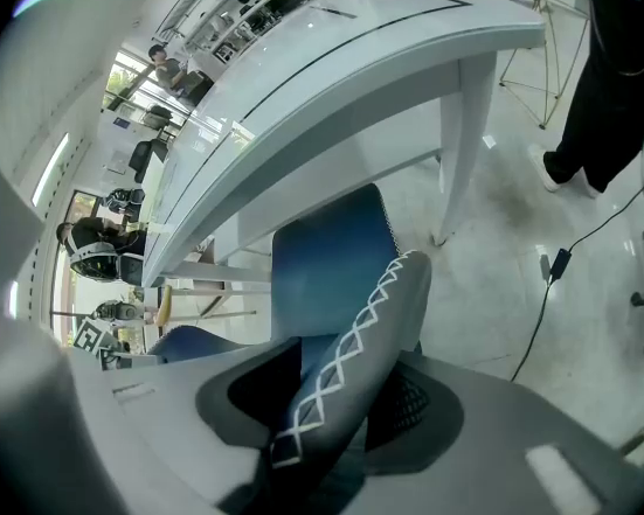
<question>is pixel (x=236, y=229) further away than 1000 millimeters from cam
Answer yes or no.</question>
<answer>no</answer>
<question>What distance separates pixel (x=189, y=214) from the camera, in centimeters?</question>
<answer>17.1 centimeters</answer>
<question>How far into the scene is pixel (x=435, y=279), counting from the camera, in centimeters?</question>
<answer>67.6 centimeters</answer>
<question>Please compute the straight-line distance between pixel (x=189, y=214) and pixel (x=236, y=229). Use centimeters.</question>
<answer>33.5 centimeters</answer>
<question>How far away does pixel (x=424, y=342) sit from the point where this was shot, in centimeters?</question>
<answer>66.0 centimeters</answer>
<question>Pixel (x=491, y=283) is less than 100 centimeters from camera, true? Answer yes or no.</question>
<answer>yes</answer>
